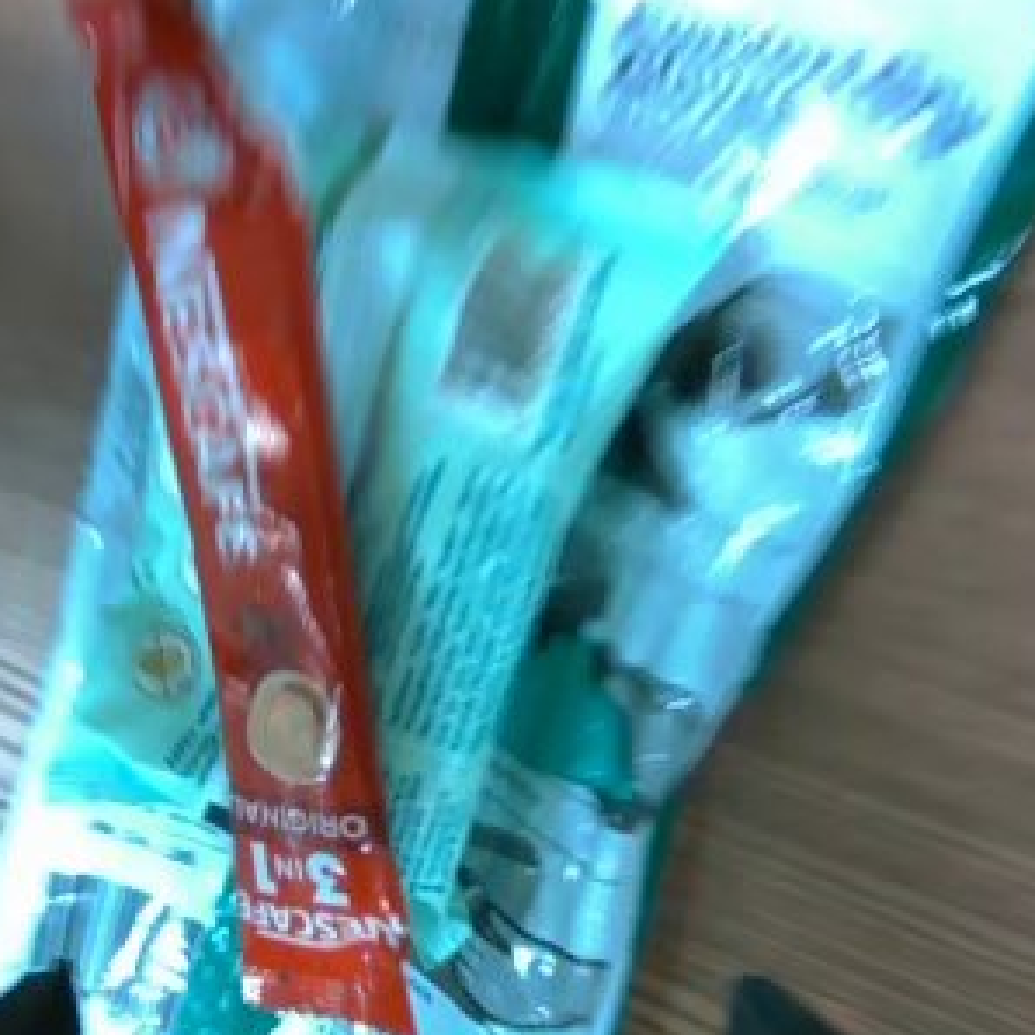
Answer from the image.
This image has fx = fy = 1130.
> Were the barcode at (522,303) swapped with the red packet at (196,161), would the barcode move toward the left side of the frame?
Yes.
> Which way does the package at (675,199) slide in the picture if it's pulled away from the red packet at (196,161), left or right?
Right.
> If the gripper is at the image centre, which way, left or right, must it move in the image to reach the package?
Right.
